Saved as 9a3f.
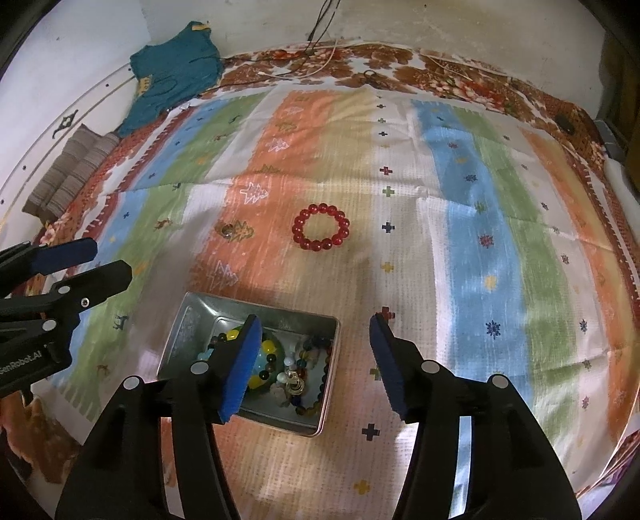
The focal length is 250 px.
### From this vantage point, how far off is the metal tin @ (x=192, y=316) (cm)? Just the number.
20.5

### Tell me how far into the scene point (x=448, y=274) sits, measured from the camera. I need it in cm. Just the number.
25.9

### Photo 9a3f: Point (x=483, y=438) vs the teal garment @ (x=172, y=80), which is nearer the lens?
point (x=483, y=438)

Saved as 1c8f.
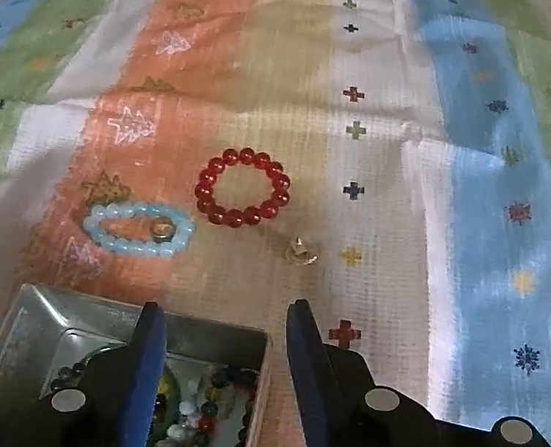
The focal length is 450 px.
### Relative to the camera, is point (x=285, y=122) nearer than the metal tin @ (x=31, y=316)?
No.

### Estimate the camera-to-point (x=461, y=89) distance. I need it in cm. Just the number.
40.4

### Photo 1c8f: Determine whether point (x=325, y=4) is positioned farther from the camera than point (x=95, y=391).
Yes.

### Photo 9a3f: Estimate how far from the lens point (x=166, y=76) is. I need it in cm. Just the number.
59.4

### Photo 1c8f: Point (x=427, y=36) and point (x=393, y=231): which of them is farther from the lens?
point (x=427, y=36)

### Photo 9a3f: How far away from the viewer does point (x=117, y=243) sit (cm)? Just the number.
32.3

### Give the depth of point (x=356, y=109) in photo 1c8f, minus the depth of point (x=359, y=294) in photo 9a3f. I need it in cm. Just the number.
12.7

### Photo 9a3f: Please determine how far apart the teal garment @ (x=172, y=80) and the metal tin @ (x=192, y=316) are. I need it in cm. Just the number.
91.6

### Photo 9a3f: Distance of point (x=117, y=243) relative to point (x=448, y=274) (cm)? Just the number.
51.0

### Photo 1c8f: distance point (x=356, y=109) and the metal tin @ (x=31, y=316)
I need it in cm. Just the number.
30.6

